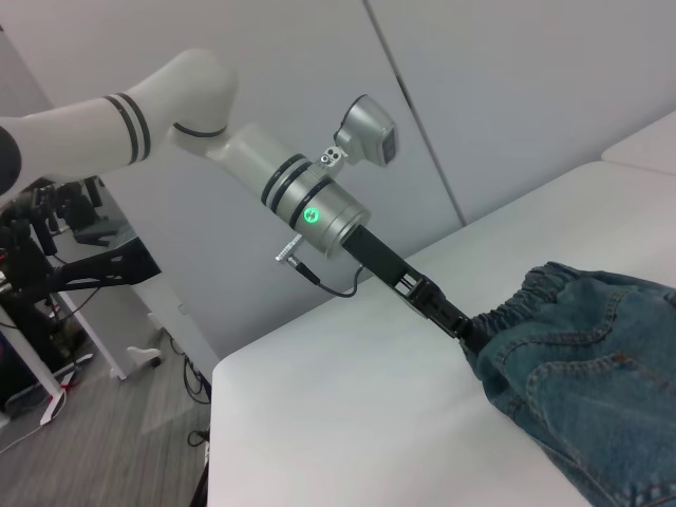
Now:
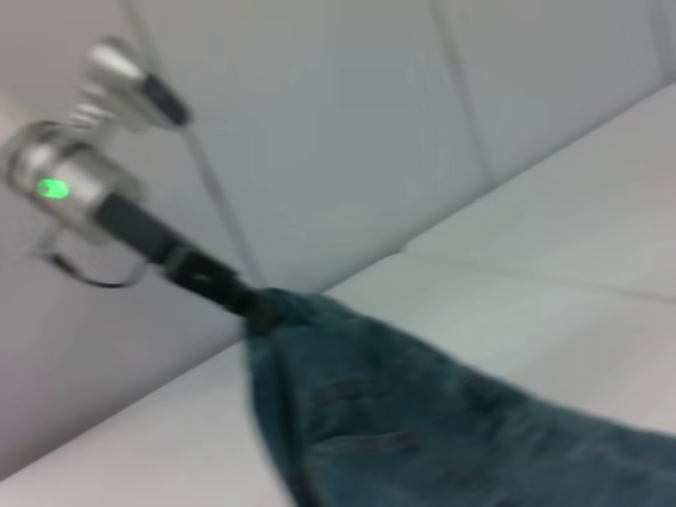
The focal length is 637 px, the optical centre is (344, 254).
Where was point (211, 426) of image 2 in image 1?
[390, 331]
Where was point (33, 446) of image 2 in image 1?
[234, 336]
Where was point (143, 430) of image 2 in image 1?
[327, 329]
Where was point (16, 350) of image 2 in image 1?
[220, 254]
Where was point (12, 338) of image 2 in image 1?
[216, 244]
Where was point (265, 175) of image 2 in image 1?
[440, 92]
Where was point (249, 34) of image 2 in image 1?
out of view
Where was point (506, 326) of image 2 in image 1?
out of view
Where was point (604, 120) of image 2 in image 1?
out of view
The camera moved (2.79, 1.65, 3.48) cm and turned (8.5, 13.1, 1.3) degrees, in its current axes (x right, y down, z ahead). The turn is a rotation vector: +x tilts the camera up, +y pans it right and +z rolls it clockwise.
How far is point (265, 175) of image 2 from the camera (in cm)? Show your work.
In image 1: (440, 92)
Lens distortion: small
Corrected for the turn = (440, 92) rotated by (-8.5, -13.1, -1.3) degrees = (290, 190)
Shift in x = 290 - 265 = 25 px
Pixels from centre = 290 - 344 = -54 px
Depth = (focal length · move right - pixels from centre · move ahead) / shift = (637 · 2.79 - (-54) · 3.48) / 25 = (1777.23 - (-187.92)) / 25 = 1965.15 / 25 = 78.6 cm
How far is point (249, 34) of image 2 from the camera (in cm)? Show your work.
In image 1: out of view, so can't triangulate
Depth ≈ 75.4 cm
